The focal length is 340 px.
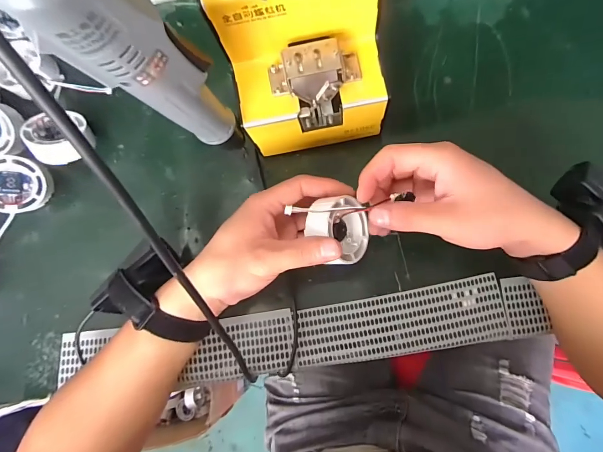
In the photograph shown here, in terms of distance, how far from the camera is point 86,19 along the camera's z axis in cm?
14.0

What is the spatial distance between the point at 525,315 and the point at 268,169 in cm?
28.8

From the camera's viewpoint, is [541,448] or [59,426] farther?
[541,448]

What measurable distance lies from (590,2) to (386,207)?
36.0 cm

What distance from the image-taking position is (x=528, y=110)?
0.332 meters

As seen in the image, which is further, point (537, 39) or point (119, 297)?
point (537, 39)

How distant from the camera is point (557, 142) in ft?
1.041

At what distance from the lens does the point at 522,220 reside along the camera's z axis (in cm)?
22.6

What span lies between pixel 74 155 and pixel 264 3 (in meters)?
0.255

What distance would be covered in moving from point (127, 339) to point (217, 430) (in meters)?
0.927

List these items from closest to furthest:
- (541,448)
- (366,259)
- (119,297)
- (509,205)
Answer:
(509,205), (119,297), (366,259), (541,448)

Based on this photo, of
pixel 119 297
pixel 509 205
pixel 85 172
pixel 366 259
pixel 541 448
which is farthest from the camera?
pixel 541 448

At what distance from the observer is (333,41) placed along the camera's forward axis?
0.846ft

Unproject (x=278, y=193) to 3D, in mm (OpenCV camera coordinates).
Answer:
(-17, -26, 279)

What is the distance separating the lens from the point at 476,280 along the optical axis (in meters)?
0.314

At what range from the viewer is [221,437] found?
3.397 feet

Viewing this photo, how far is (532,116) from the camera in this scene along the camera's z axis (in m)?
0.330

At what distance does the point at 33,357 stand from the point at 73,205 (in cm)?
15.0

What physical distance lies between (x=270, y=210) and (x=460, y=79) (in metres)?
0.253

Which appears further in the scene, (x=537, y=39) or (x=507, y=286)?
(x=537, y=39)

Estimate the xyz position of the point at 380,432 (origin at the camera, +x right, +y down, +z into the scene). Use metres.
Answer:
(0.101, 0.258, 0.417)

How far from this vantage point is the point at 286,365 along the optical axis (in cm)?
32.1

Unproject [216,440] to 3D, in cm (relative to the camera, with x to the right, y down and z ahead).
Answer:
(-24.2, 62.9, 103.6)
